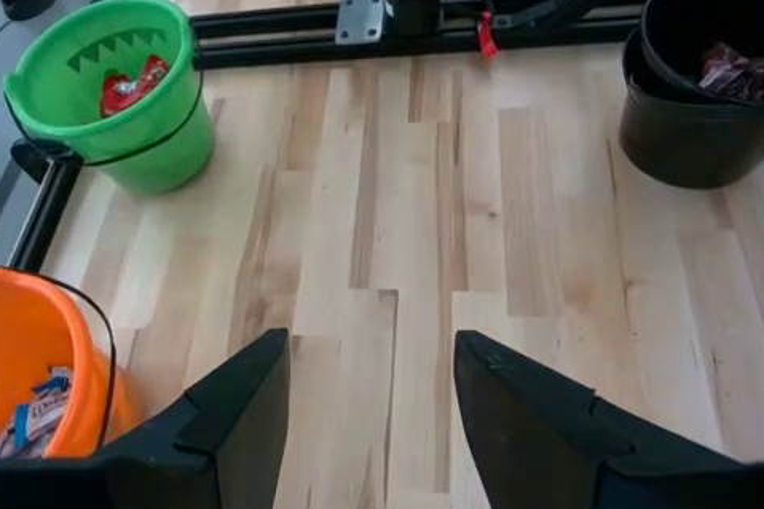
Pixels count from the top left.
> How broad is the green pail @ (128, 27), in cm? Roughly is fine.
15cm.
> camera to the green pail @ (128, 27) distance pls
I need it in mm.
503mm.
